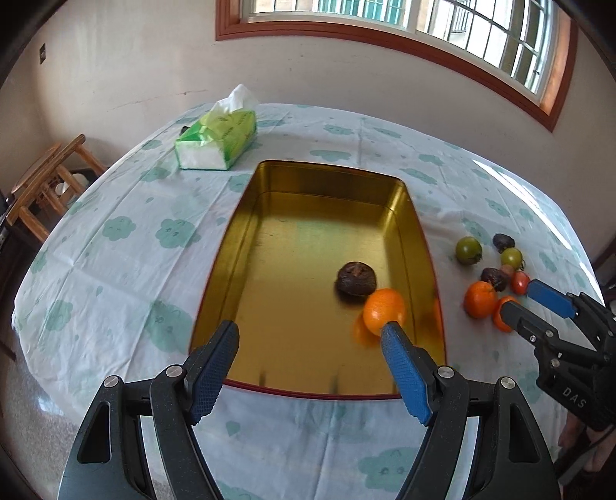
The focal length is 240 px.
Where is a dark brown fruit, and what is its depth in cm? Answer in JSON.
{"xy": [356, 278], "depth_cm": 20.4}
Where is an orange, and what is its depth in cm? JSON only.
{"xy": [384, 310], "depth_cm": 17.7}
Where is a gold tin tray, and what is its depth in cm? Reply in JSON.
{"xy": [269, 181], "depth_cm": 27.6}
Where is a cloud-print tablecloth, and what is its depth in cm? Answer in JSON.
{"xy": [127, 231], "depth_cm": 24.2}
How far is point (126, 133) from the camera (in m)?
0.962
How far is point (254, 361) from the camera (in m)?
0.173
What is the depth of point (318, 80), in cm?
71.6
